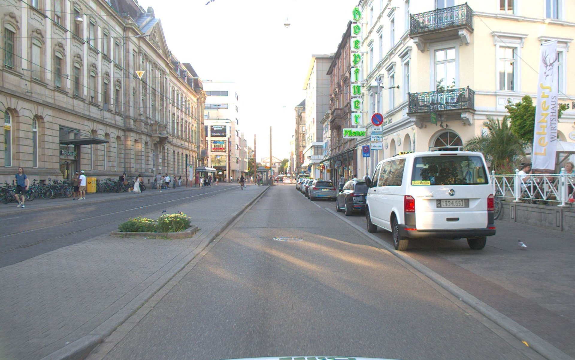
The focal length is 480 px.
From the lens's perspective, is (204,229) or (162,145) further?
(162,145)

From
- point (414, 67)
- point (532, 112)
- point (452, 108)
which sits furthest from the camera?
point (414, 67)

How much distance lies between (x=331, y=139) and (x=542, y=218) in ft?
178

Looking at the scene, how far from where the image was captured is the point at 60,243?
1020cm

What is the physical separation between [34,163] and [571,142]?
3231 cm

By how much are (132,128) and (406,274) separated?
49130 millimetres

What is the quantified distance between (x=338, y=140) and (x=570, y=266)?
168ft

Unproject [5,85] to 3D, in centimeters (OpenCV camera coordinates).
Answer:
(-1749, -530, 2953)

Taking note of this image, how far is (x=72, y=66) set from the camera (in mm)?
39312

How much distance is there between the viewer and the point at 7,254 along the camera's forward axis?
28.3 feet

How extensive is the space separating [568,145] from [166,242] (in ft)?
60.0

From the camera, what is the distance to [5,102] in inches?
1164

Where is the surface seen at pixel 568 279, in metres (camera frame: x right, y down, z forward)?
(3.92, 1.38, 6.84)

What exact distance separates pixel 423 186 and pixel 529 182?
25.6 ft

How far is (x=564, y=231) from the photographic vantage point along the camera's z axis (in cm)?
1183

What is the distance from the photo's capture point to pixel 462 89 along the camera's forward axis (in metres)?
24.4

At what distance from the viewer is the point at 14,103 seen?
3048 centimetres

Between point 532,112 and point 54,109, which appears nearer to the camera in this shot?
point 532,112

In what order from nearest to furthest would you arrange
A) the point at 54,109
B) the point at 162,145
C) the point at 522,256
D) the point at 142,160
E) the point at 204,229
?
the point at 522,256
the point at 204,229
the point at 54,109
the point at 142,160
the point at 162,145

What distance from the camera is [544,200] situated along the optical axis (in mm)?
15332

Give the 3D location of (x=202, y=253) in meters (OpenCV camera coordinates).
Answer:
(-1.78, 1.44, 9.63)

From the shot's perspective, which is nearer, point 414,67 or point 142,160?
point 414,67

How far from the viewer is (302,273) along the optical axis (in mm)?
7541
